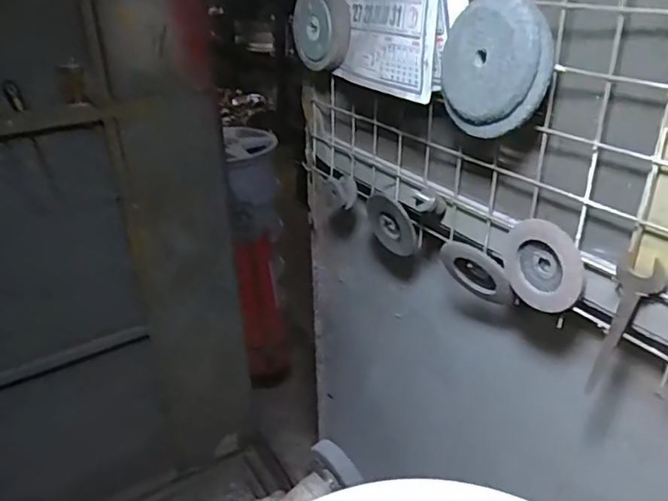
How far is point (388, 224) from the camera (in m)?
0.80
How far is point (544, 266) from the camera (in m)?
0.59
